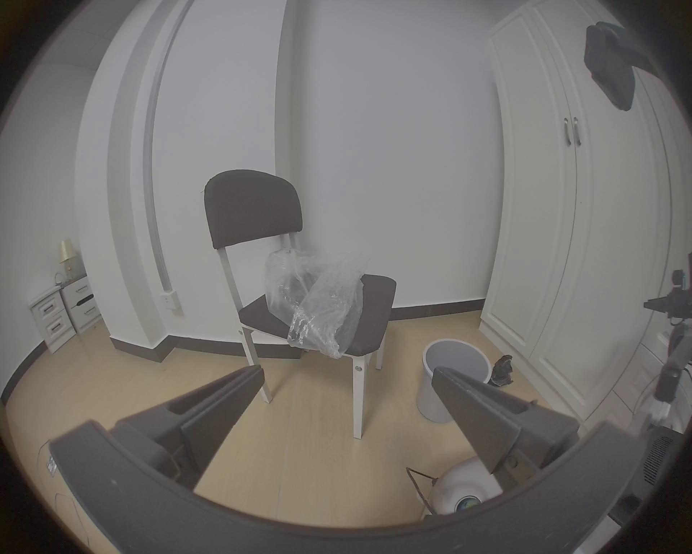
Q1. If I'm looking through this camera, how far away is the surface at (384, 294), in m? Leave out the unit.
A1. 0.540

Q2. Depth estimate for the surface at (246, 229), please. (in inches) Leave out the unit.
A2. 18.0

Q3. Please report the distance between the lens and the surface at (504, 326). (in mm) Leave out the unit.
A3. 765

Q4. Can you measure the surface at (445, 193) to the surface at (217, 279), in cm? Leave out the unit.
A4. 121.1

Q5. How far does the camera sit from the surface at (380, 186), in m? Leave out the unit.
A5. 0.872

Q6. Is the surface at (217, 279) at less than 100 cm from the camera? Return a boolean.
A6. true

